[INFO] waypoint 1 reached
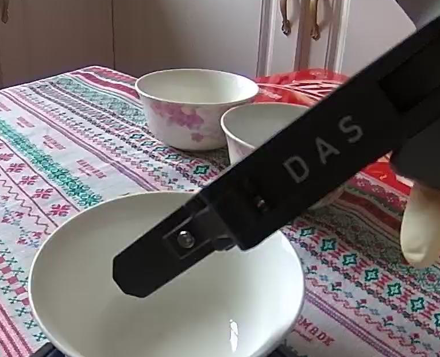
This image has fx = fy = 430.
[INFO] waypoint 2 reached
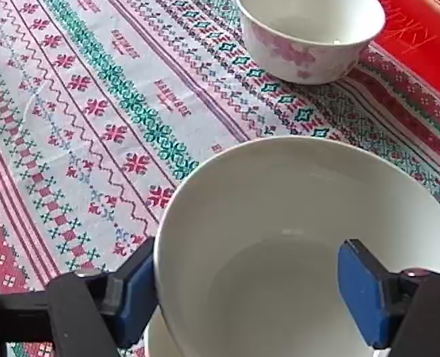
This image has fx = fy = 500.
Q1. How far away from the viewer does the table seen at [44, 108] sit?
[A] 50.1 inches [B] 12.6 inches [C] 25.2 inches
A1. B

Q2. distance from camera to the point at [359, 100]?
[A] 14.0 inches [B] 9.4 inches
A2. A

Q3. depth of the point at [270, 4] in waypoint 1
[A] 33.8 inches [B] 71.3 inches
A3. A

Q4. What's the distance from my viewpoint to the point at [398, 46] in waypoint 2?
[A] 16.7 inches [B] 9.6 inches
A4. A

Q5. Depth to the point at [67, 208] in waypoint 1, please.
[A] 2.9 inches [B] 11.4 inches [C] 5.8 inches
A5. B

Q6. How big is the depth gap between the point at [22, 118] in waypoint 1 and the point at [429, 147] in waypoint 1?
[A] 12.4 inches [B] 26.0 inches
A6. A

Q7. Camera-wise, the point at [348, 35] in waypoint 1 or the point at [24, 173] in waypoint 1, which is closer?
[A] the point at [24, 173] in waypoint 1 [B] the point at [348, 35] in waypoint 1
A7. A

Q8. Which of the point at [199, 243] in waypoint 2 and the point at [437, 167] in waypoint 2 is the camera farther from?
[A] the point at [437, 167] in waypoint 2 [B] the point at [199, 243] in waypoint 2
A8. A

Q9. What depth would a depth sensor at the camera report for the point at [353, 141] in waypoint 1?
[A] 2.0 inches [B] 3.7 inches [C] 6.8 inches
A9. B

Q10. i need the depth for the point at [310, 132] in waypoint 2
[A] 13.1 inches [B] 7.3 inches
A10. A

